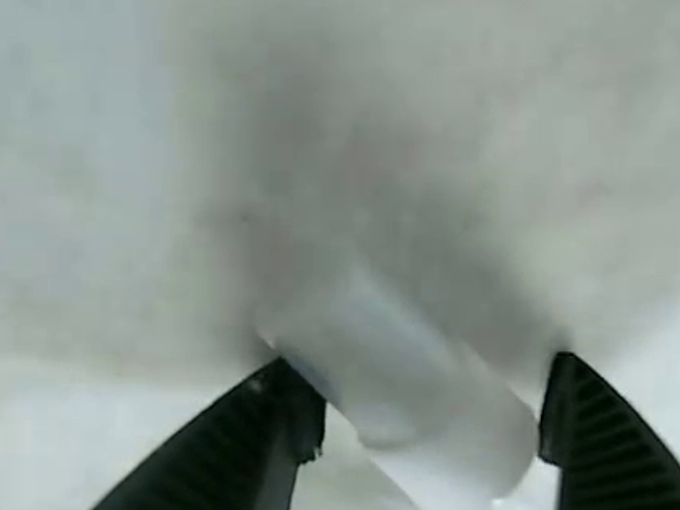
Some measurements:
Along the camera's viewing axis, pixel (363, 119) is 11 cm out.
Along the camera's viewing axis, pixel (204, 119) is 11 cm out.
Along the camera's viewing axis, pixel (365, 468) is 15 cm out.
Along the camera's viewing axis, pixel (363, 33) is 11 cm out.
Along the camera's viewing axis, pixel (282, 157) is 12 cm out.
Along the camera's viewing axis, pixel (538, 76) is 11 cm out.
